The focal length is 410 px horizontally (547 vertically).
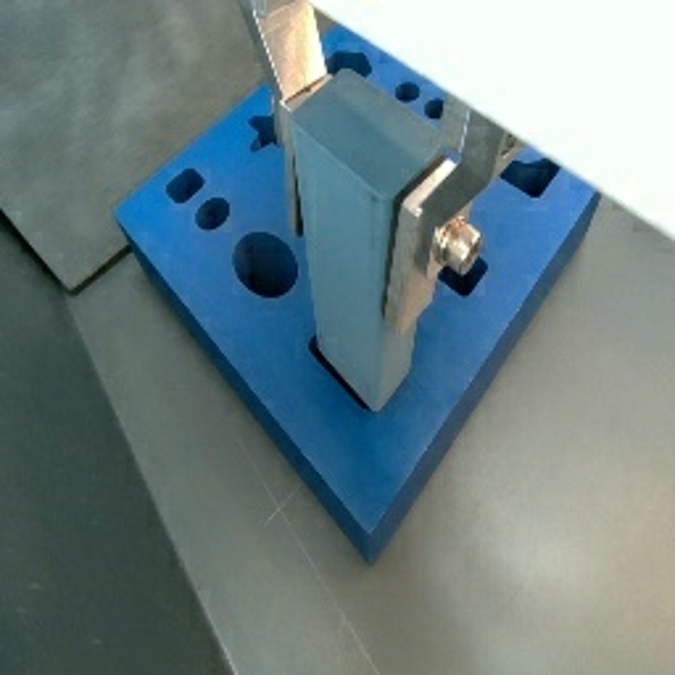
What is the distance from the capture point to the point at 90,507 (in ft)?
0.614

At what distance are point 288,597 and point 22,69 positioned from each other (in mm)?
314

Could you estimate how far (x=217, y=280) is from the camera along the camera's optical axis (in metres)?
0.233

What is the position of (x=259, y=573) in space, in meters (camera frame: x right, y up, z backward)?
(-0.036, -0.089, -0.210)

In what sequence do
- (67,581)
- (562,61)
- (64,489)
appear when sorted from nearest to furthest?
1. (562,61)
2. (67,581)
3. (64,489)

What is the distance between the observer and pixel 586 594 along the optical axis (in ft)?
0.626

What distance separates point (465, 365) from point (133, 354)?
0.214 m

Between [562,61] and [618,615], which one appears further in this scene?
[618,615]

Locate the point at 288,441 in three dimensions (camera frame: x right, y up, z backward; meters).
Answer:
(-0.019, -0.036, -0.196)

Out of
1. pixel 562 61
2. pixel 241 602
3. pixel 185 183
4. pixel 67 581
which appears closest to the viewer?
pixel 562 61

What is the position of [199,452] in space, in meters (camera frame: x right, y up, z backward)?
(-0.077, -0.049, -0.243)

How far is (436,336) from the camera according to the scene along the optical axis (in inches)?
7.97

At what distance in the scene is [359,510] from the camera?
17.0 cm

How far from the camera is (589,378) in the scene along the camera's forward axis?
237 millimetres

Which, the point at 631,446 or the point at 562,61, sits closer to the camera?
the point at 562,61

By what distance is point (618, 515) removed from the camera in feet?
0.670

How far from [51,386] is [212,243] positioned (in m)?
0.105

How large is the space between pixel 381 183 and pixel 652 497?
0.648 ft

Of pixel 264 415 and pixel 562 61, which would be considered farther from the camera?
pixel 264 415

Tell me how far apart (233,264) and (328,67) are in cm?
16.3

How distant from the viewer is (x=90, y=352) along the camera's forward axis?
0.931ft

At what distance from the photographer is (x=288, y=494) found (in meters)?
0.226

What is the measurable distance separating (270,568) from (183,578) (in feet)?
0.147
